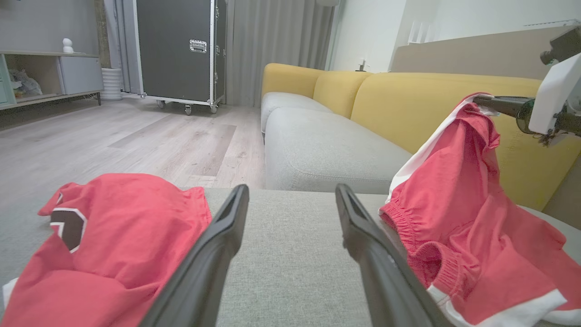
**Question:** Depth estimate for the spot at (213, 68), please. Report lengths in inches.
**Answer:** ~88.2 in

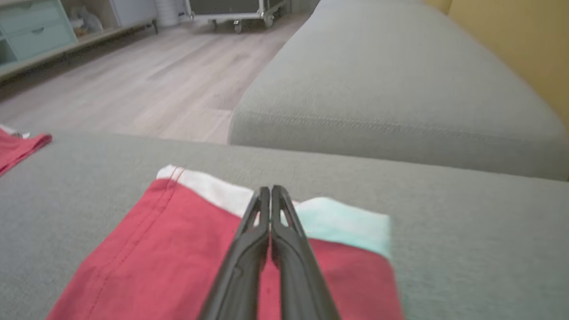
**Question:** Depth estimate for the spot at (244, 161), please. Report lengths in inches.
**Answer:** ~10.9 in

